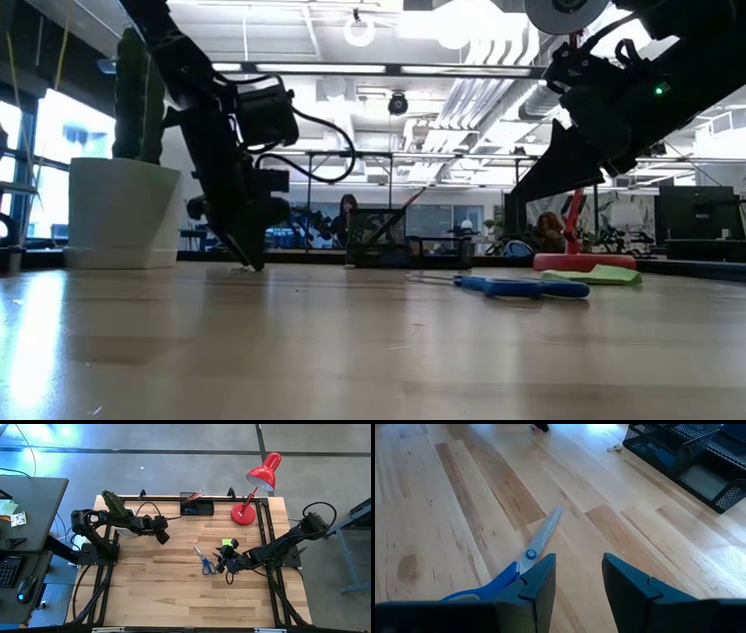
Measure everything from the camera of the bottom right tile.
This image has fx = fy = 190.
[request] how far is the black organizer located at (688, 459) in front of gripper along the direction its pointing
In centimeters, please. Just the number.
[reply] 20.5
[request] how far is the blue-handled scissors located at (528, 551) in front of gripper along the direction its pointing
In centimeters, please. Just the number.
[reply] 8.2
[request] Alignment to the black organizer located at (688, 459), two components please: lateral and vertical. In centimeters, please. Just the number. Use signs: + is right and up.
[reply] 17.5, 5.4
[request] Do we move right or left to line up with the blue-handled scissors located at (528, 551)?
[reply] left
